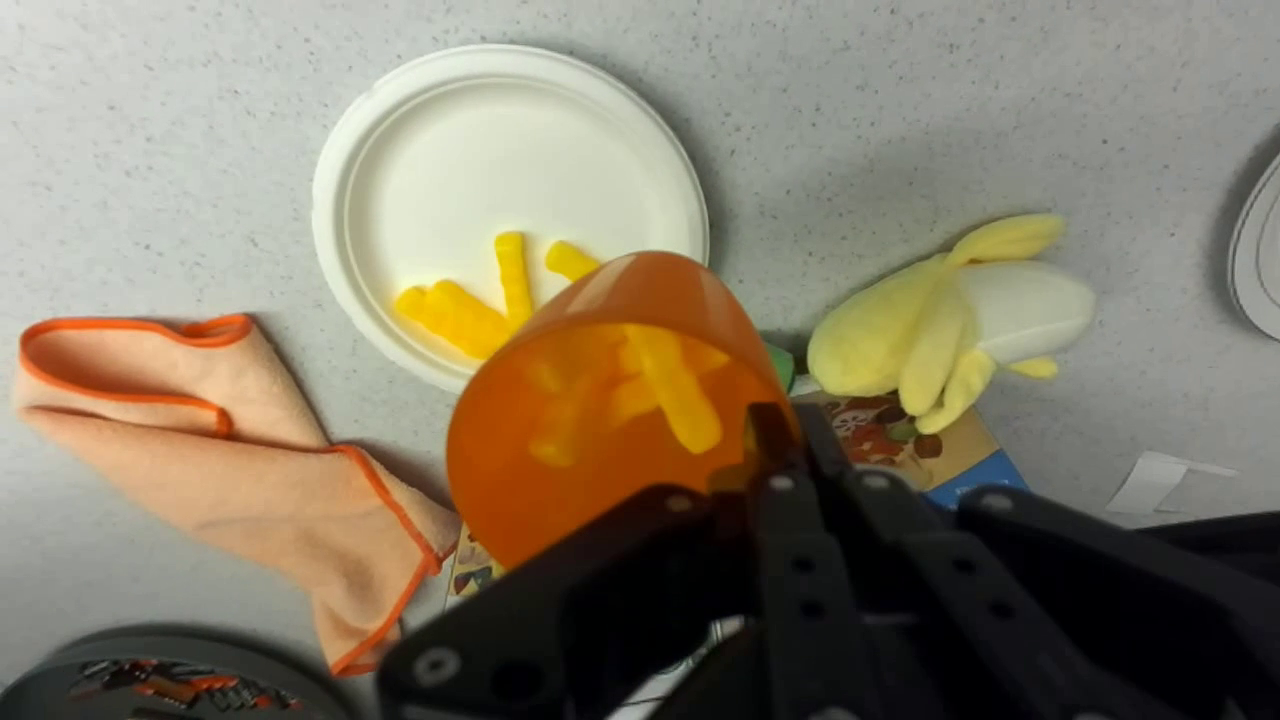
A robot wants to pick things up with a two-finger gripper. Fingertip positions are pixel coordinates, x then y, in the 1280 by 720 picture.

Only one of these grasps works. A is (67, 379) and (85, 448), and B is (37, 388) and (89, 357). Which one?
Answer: B

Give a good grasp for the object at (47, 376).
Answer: [[90, 354], [104, 426]]

